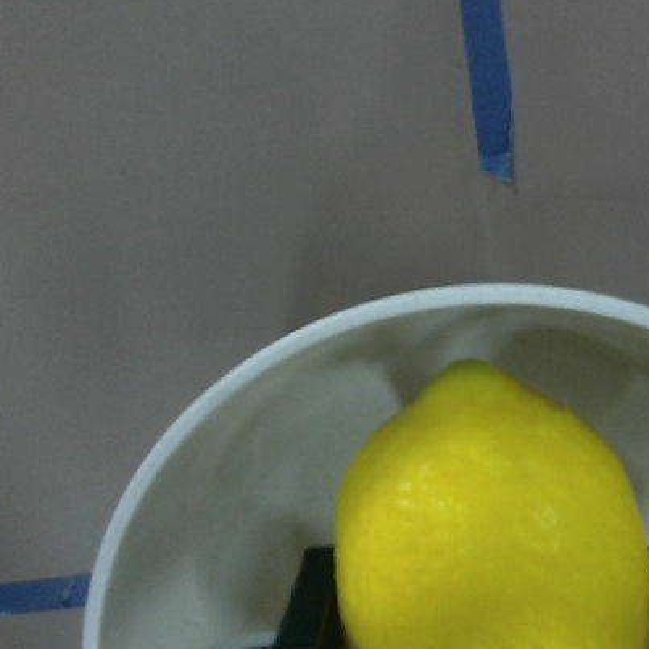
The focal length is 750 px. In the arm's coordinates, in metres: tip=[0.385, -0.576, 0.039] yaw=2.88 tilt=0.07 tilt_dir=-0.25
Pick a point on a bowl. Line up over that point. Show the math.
Bowl: at (231, 413)
Going straight down, the gripper lands at: (483, 583)
Error right in the picture ~ -0.057 m
Error up in the picture ~ 0.034 m
Picture right, in the arm's axes = (cos(yaw), sin(yaw)) = (cos(2.88), sin(2.88)) = (-0.966, 0.259)
Picture up, in the arm's axes = (-sin(yaw), cos(yaw)) = (-0.259, -0.966)
Move = error right * picture right + error up * picture up = -0.057 * (-0.966, 0.259) + 0.034 * (-0.259, -0.966) = (0.046, -0.048) m
Target = tip + move = (0.385, -0.576) + (0.046, -0.048) = (0.431, -0.624) m
Distance to move = sqrt(0.046**2 + (-0.048)**2) = 0.066 m
Already lined up (within 0.02 m)? 0.066 >= 0.02, so no
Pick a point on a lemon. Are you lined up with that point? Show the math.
Lemon: at (490, 538)
Going straight down, the gripper lands at: (483, 583)
Error right in the picture ~ 0.001 m
Error up in the picture ~ 0.022 m
Picture right, in the arm's axes = (cos(yaw), sin(yaw)) = (cos(2.88), sin(2.88)) = (-0.966, 0.259)
Picture up, in the arm's axes = (-sin(yaw), cos(yaw)) = (-0.259, -0.966)
Move = error right * picture right + error up * picture up = 0.001 * (-0.966, 0.259) + 0.022 * (-0.259, -0.966) = (-0.007, -0.021) m
Target = tip + move = (0.385, -0.576) + (-0.007, -0.021) = (0.378, -0.597) m
Distance to move = sqrt((-0.007)**2 + (-0.021)**2) = 0.022 m
Lined up (within 0.02 m)? 0.022 >= 0.02, so no
